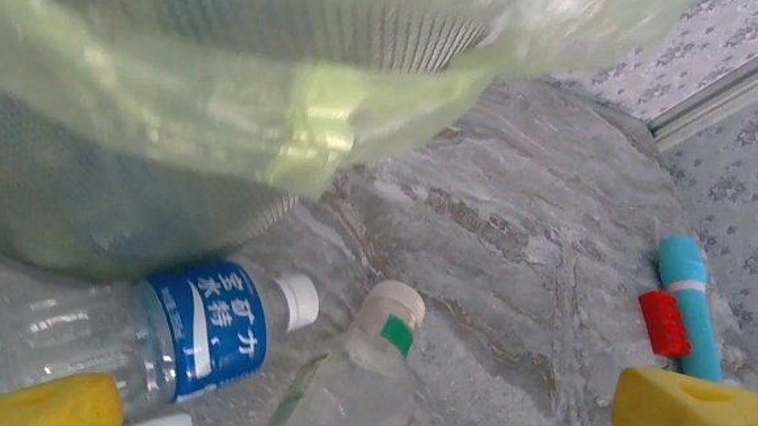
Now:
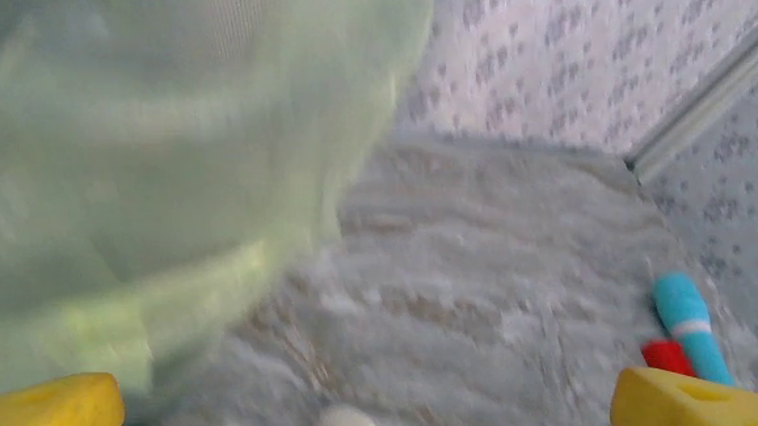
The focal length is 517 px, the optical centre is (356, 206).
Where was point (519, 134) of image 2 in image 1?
[564, 75]
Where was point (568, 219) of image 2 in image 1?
[595, 166]
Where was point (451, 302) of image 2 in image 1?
[488, 215]
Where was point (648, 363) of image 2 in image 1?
[643, 310]
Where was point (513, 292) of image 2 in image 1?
[541, 220]
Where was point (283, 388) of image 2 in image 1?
[335, 256]
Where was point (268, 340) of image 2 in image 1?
[324, 209]
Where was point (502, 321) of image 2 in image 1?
[529, 243]
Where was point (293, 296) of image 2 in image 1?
[350, 175]
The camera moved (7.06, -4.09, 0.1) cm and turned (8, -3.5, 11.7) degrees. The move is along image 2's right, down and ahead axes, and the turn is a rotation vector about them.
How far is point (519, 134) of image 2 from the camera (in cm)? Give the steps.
Match in image 1: (564, 75)
Lens distortion: small
With the camera's turn undone = (564, 75) rotated by (-8, 3.5, -11.7) degrees = (571, 105)
Disparity in x = 571 - 519 = 52 px
Pixels from centre = 571 - 356 = 215 px
Depth = (focal length · move right - pixels from centre · move ahead) / disparity = (517 · 7.06 - 215 · 0.1) / 52 = (3650.02 - 21.5) / 52 = 3628.52 / 52 = 69.8 cm
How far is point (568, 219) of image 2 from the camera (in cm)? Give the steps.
Match in image 1: (595, 166)
Lens distortion: small
With the camera's turn undone = (595, 166) rotated by (-8, 3.5, -11.7) degrees = (626, 186)
Disparity in x = 626 - 568 = 58 px
Pixels from centre = 626 - 356 = 270 px
Depth = (focal length · move right - pixels from centre · move ahead) / disparity = (517 · 7.06 - 270 · 0.1) / 58 = (3650.02 - 27) / 58 = 3623.02 / 58 = 62.5 cm
